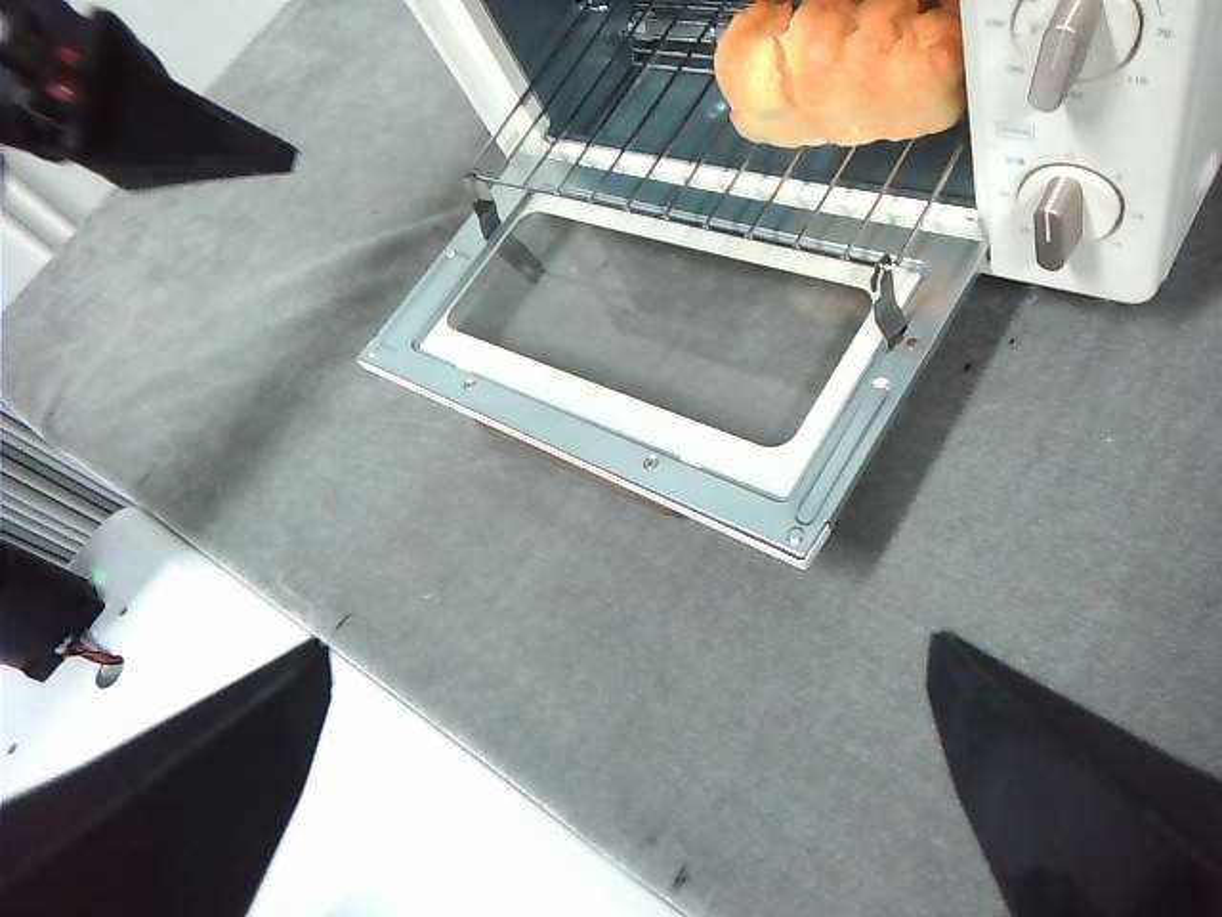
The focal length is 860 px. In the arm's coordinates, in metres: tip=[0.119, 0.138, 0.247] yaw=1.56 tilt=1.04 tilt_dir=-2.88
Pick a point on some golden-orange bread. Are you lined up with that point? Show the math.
Golden-orange bread: at (825, 71)
Spot straight below the gripper: (905, 894)
Offset right in the picture ~ 0.039 m (measured in the arm's xy plane; from this camera angle, the point appears left of the landing spot)
Offset up in the picture ~ 0.271 m
Picture right, in the arm's axes = (cos(yaw), sin(yaw)) = (cos(1.56), sin(1.56)) = (0.011, 1.000)
Picture up, in the arm's axes = (-sin(yaw), cos(yaw)) = (-1.000, 0.011)
Move = offset right * picture right + offset up * picture up = 0.039 * (0.011, 1.000) + 0.271 * (-1.000, 0.011) = (-0.271, 0.042) m
New position = tip + move = (0.119, 0.138) + (-0.271, 0.042) = (-0.152, 0.180) m
Distance to move = sqrt((-0.271)**2 + 0.042**2) = 0.274 m
Lined up (within 0.02 m)? 0.274 >= 0.02, so no
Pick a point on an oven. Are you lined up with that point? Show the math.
Oven: at (684, 306)
Spot straight below the gripper: (905, 894)
Offset right in the picture ~ -0.063 m
Offset up in the picture ~ 0.287 m
Picture right, in the arm's axes = (cos(yaw), sin(yaw)) = (cos(1.56), sin(1.56)) = (0.011, 1.000)
Picture up, in the arm's axes = (-sin(yaw), cos(yaw)) = (-1.000, 0.011)
Move = offset right * picture right + offset up * picture up = -0.063 * (0.011, 1.000) + 0.287 * (-1.000, 0.011) = (-0.288, -0.060) m
New position = tip + move = (0.119, 0.138) + (-0.288, -0.060) = (-0.169, 0.078) m
Distance to move = sqrt((-0.288)**2 + (-0.060)**2) = 0.294 m
Lined up (within 0.02 m)? 0.294 >= 0.02, so no
